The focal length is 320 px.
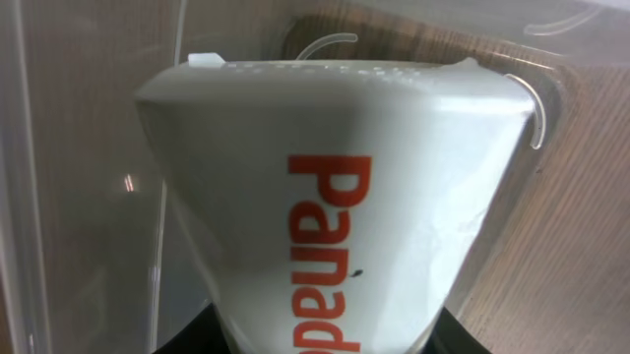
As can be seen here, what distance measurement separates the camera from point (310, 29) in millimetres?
125

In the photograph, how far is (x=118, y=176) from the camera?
16.4cm

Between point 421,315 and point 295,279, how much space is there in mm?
26

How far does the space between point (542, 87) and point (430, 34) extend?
1.81 inches

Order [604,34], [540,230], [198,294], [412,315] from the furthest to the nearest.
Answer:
[198,294] → [540,230] → [604,34] → [412,315]

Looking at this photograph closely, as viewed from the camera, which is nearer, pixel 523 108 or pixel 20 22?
pixel 523 108

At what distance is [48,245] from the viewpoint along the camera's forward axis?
0.621 feet

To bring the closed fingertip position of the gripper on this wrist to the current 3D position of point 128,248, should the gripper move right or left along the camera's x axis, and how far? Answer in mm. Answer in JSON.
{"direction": "left", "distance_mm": 103}

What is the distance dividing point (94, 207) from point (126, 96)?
0.068 metres

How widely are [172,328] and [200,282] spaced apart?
4.4 cm

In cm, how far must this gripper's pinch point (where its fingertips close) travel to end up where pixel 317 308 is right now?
3.6

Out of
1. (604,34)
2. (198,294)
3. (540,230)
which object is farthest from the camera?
(198,294)

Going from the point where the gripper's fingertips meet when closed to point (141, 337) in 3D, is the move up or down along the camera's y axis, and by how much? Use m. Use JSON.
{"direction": "down", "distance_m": 0.068}

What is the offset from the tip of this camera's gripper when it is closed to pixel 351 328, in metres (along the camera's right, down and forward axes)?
(0.008, -0.005, -0.034)

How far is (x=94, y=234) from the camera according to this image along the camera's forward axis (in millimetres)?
180

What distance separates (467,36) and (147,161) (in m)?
0.152

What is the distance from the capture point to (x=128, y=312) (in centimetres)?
19.6

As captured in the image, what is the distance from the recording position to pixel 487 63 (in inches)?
4.65

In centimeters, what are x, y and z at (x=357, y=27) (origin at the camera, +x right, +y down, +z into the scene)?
(1.7, -5.7, 12.2)

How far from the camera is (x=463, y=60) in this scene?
0.119 metres

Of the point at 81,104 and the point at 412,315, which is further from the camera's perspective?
the point at 81,104

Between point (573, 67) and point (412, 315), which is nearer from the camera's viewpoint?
point (412, 315)

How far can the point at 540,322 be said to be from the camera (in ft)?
0.490

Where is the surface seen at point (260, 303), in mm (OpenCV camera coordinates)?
(-10, 25, 61)

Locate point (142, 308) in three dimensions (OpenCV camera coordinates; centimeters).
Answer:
(-10.3, 8.1, 19.2)

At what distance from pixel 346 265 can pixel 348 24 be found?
0.324ft

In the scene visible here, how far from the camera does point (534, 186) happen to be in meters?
0.130
